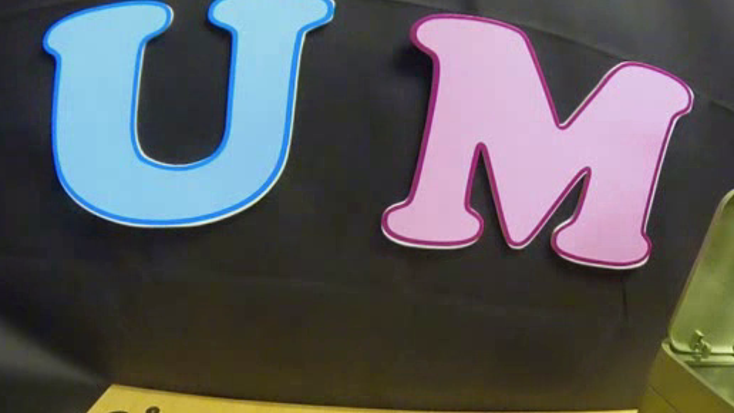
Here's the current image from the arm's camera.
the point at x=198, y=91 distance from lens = 0.451 m
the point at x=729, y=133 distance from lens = 0.485 m
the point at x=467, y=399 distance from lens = 0.579 m
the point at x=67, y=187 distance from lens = 0.459 m
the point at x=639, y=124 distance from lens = 0.486 m
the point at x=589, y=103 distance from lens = 0.483 m
